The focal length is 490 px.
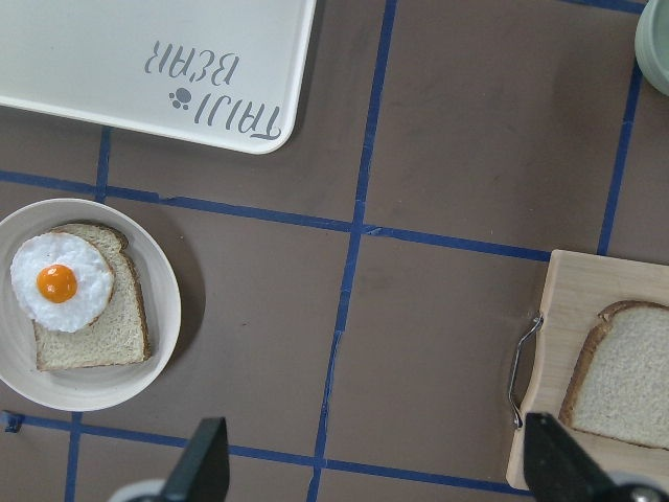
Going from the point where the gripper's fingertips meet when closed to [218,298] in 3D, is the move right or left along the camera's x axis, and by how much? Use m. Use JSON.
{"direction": "left", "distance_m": 0.126}

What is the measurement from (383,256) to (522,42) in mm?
235

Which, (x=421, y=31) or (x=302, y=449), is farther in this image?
(x=302, y=449)

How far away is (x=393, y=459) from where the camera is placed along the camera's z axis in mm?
487

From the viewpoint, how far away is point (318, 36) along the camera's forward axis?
44.6cm

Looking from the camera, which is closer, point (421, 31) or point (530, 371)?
point (421, 31)

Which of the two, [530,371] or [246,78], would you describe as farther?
[530,371]

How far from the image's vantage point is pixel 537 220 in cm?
46.4

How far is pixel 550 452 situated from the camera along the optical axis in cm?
12.7

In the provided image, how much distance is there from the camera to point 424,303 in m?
0.472

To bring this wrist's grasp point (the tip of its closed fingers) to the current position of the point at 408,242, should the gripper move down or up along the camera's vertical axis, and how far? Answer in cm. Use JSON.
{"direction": "up", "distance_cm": 6.6}

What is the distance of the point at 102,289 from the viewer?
0.446 metres

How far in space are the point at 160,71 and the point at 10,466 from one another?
1.385ft

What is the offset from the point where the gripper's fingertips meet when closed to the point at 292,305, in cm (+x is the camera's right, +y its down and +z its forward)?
(-5.5, -0.4, 31.2)

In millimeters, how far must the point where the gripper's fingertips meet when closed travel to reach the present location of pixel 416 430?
353

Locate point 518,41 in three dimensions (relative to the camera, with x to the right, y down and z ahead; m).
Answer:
(0.168, -0.193, 0.447)

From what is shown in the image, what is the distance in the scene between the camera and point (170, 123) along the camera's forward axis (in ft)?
1.484

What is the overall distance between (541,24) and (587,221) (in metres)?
0.188

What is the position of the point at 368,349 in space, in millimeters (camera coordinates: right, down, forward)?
(31, 97, 476)

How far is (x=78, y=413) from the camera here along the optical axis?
0.484m

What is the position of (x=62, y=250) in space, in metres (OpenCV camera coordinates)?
(-0.251, -0.001, 0.444)

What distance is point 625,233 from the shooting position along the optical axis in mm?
466

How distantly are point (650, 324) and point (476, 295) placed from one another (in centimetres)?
15.9

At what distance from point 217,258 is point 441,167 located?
0.230 m

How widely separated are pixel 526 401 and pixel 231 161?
0.366 m
